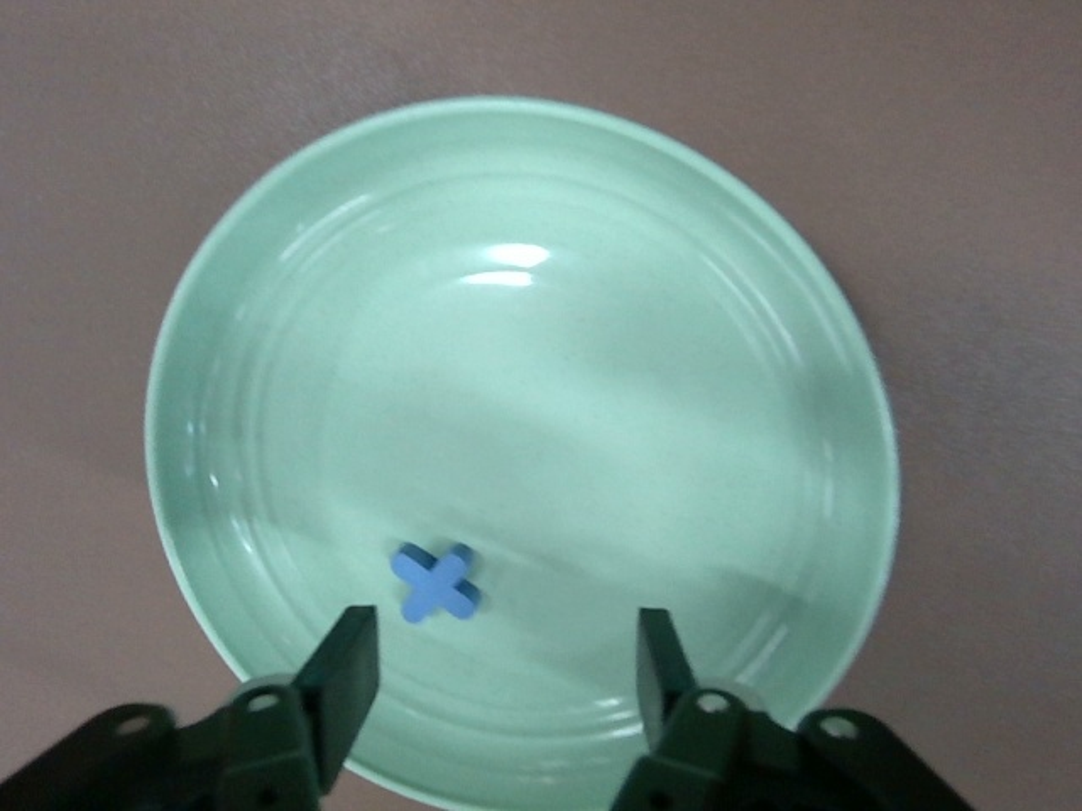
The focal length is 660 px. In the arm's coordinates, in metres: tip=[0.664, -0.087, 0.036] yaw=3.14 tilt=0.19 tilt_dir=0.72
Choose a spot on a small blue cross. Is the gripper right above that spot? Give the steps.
Small blue cross: pixel (438, 582)
Where the gripper would land: (529, 592)
Error right in the picture ~ -0.026 m
Error up in the picture ~ 0.005 m
Picture right, in the arm's axes = (cos(yaw), sin(yaw)) = (cos(3.14), sin(3.14)) = (-1.000, 0.002)
Picture up, in the arm's axes = (-sin(yaw), cos(yaw)) = (-0.002, -1.000)
Move = error right * picture right + error up * picture up = -0.026 * (-1.000, 0.002) + 0.005 * (-0.002, -1.000) = (0.026, -0.005) m
Target = tip + move = (0.664, -0.087) + (0.026, -0.005) = (0.690, -0.092) m
Length of the move = sqrt(0.026**2 + (-0.005)**2) = 0.026 m
Lined up (within 0.02 m)? 0.026 >= 0.02, so no
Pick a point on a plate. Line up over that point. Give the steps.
Plate: pixel (743, 372)
Where the gripper would land: (529, 592)
Error right in the picture ~ 0.060 m
Error up in the picture ~ 0.068 m
Picture right, in the arm's axes = (cos(yaw), sin(yaw)) = (cos(3.14), sin(3.14)) = (-1.000, 0.002)
Picture up, in the arm's axes = (-sin(yaw), cos(yaw)) = (-0.002, -1.000)
Move = error right * picture right + error up * picture up = 0.060 * (-1.000, 0.002) + 0.068 * (-0.002, -1.000) = (-0.060, -0.068) m
Target = tip + move = (0.664, -0.087) + (-0.060, -0.068) = (0.604, -0.155) m
Length of the move = sqrt((-0.060)**2 + (-0.068)**2) = 0.091 m
Already lined up (within 0.02 m)? 0.091 >= 0.02, so no
